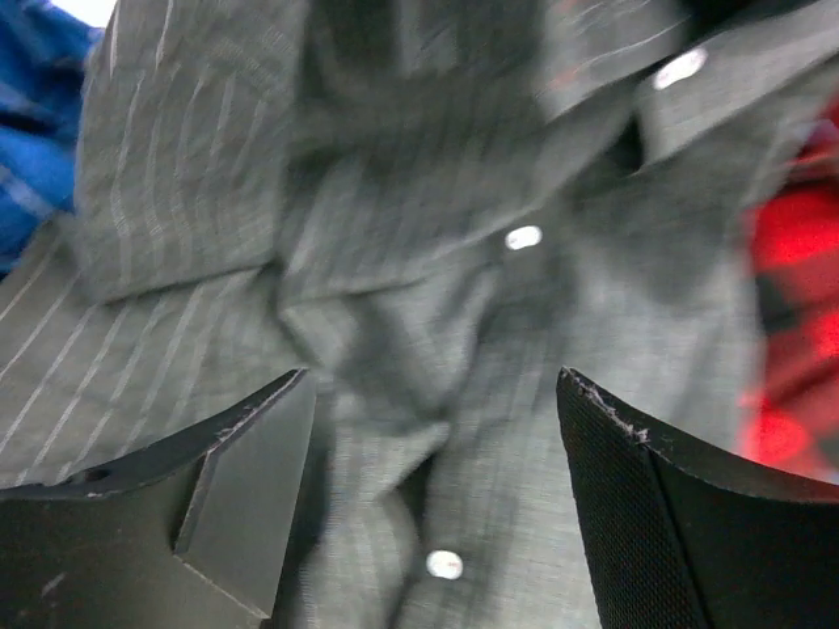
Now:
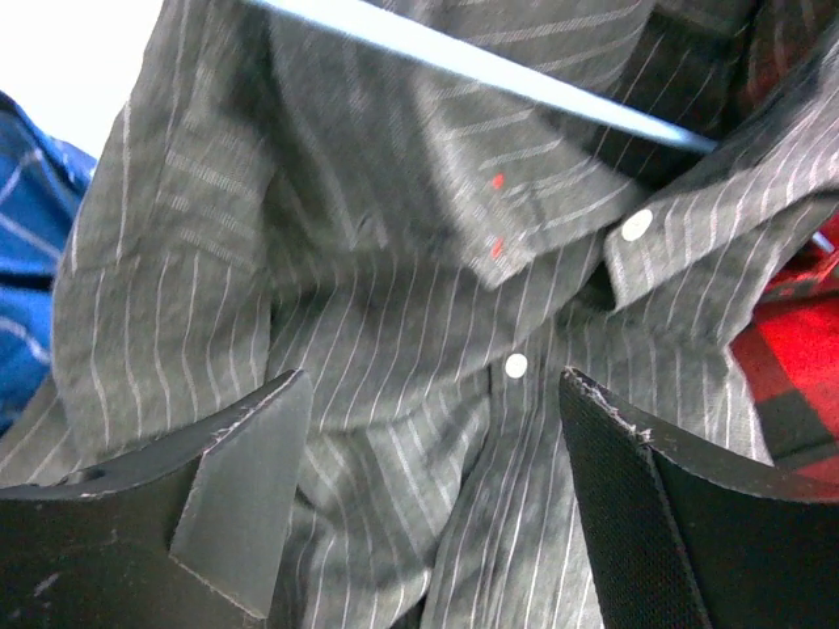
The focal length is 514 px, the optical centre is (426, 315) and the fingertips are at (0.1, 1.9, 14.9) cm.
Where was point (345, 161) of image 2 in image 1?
out of view
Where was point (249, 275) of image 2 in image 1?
[281, 109]
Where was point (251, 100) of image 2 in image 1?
out of view
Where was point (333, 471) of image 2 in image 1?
[345, 334]
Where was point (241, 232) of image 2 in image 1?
[284, 50]
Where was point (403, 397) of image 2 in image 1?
[412, 262]
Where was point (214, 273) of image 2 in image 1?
[246, 101]
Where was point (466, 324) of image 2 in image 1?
[484, 184]
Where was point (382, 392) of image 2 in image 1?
[390, 257]
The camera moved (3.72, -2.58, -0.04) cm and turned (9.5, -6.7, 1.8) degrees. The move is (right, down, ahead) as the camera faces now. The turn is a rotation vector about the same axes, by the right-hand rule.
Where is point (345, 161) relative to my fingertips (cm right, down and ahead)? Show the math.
Same point in image 1: out of view, so can't triangulate
Depth by eye ≈ 14.1 cm
Right of the camera = (x - centre x) × depth / focal length = (345 - 426) × 14.1 / 514 = -2.2 cm
Down from the camera = (y - centre y) × depth / focal length = (161 - 315) × 14.1 / 514 = -4.2 cm
Offset = (right, down, depth) - fingertips = (-2.2, -4.2, 14.1) - (0.1, 1.9, 14.9) = (-2.3, -6.1, -0.8) cm
Is that point where the fingertips would close? no
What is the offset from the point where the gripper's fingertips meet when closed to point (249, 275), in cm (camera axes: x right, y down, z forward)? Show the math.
Same point in image 1: (281, 109)
Lens distortion: small
Without the rotation = (281, 109) rotated by (-9.5, 6.7, -1.8) degrees = (345, 210)
Parallax in x = 345 - 249 = 96 px
Pixels from centre = 345 - 426 = -81 px
Depth = (focal length × move right - pixels from centre × move ahead) / parallax = (514 × 3.72 - (-81) × (-0.04)) / 96 = (1912.08 - 3.24) / 96 = 1908.84 / 96 = 19.9 cm
Right of the camera = (x - centre x) × depth / focal length = (249 - 426) × 19.9 / 514 = -6.9 cm
Down from the camera = (y - centre y) × depth / focal length = (275 - 315) × 19.9 / 514 = -1.5 cm
Offset = (right, down, depth) - fingertips = (-6.9, -1.5, 19.9) - (0.1, 1.9, 14.9) = (-7.0, -3.4, 5.0) cm
Is that point where the fingertips would close? no
